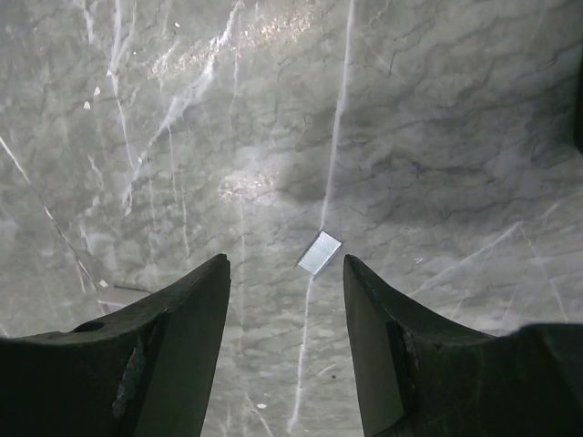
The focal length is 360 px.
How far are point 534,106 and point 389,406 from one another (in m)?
0.120

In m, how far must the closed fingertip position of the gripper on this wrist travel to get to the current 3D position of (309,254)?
0.039

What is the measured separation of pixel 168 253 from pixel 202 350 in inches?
4.60

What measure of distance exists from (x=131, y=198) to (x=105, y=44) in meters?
0.078

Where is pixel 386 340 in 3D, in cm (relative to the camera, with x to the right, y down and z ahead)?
(1.7, 2.4, 7.0)

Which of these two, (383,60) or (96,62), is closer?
(383,60)

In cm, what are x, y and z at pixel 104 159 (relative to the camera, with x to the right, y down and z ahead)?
(-10.3, -3.0, 19.0)

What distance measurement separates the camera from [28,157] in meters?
0.202

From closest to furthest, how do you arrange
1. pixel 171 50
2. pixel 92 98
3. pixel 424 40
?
pixel 424 40
pixel 171 50
pixel 92 98

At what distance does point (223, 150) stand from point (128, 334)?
4.62 inches

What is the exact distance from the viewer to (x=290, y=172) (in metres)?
0.167

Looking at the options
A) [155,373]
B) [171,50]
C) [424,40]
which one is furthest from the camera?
[171,50]

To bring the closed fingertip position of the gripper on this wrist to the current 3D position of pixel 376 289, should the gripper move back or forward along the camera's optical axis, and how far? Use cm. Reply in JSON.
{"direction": "back", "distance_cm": 4.8}

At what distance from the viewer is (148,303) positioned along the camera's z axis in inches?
3.57

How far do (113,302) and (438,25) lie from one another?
0.233 meters

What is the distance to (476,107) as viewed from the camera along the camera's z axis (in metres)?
0.135

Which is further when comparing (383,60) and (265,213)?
(265,213)

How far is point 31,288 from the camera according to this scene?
0.264 meters

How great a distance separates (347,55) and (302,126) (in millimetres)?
33

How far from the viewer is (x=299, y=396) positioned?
0.809ft

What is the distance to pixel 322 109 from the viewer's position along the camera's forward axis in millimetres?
150

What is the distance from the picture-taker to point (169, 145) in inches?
6.92

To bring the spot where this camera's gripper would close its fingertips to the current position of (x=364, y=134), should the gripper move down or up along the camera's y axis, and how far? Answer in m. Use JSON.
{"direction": "up", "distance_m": 0.053}

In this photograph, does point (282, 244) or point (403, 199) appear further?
point (282, 244)

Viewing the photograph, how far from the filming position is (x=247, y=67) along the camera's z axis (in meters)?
0.149

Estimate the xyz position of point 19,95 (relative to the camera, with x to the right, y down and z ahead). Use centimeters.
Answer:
(-14.4, -6.3, 18.3)

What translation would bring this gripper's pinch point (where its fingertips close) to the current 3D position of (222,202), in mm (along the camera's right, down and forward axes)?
(-33, -26, 35)
